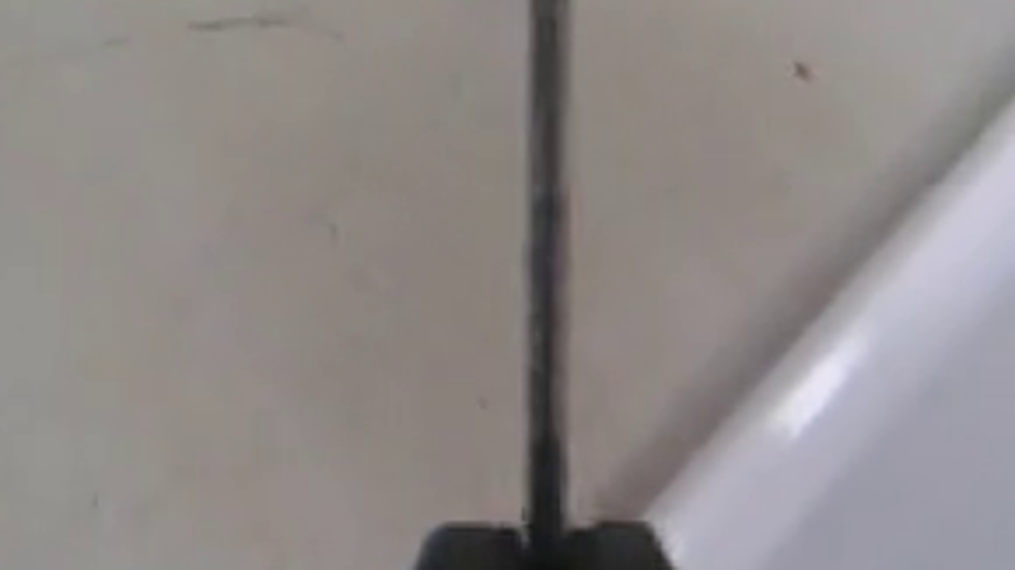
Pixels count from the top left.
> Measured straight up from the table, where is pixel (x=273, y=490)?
Its height is 0.000 meters.
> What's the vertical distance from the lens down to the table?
It's 0.229 meters up.
